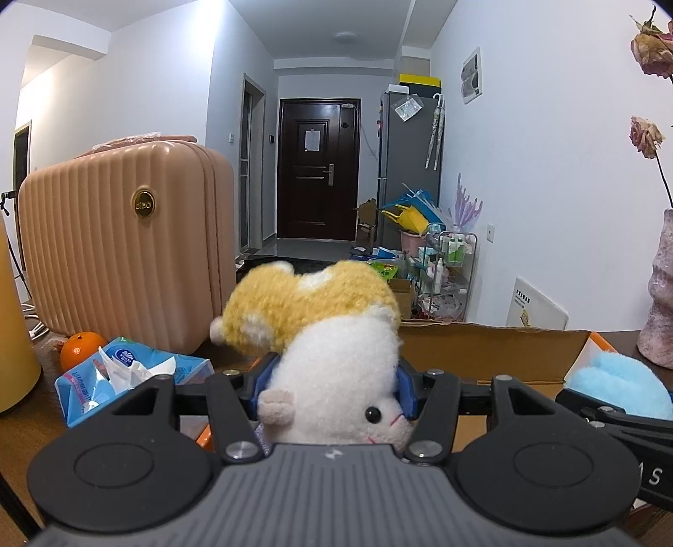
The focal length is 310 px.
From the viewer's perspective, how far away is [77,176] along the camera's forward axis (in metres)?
0.237

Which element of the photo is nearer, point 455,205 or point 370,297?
point 370,297

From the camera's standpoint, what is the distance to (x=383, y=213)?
2.565m

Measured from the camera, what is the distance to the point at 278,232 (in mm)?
4697

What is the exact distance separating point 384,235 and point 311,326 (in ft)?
9.251

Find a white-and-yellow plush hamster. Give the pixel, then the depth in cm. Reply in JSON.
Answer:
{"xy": [337, 370], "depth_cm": 11.2}

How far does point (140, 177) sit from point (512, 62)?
5.514 feet

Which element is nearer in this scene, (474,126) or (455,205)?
(474,126)

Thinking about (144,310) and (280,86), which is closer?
(144,310)

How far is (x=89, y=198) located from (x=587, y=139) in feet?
4.031

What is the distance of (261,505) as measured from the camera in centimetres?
4.2

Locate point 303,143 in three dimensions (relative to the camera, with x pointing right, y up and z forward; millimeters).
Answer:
(-466, 1987, 4250)

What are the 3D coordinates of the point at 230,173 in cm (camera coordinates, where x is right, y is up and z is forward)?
(-12.9, 13.2, 35.8)

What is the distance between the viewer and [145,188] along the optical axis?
9.58 inches

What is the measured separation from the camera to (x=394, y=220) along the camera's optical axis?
2538 mm

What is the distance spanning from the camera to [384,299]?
0.147 m

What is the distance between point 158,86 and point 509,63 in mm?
2659

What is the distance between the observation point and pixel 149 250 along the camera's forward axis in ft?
0.857
